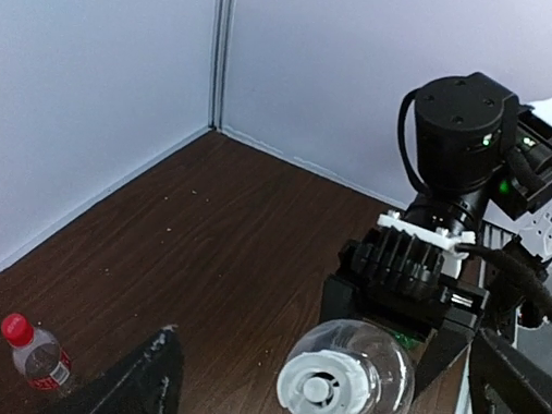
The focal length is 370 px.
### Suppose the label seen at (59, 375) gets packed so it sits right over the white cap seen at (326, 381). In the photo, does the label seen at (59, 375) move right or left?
right

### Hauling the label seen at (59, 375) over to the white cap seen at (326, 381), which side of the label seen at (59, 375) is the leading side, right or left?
right

